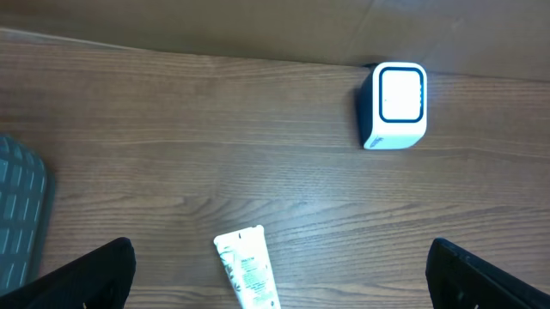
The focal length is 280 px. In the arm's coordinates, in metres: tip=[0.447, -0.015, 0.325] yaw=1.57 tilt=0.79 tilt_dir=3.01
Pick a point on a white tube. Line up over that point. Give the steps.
White tube: at (241, 247)
Where the gripper would land: (247, 250)
Offset right in the picture ≈ -0.008 m
Offset up in the picture ≈ 0.004 m
Picture right, in the arm's axes = (cos(yaw), sin(yaw)) = (cos(1.57), sin(1.57)) = (0.001, 1.000)
Picture up, in the arm's axes = (-sin(yaw), cos(yaw)) = (-1.000, 0.001)
Move = offset right × picture right + offset up × picture up = -0.008 × (0.001, 1.000) + 0.004 × (-1.000, 0.001) = (-0.004, -0.008) m
Target = tip + move = (0.447, -0.015) + (-0.004, -0.008) = (0.443, -0.023) m
Length of the move = √((-0.004)² + (-0.008)²) = 0.009 m
Lined up to begin with (within 0.02 m)? 0.009 < 0.02, so yes
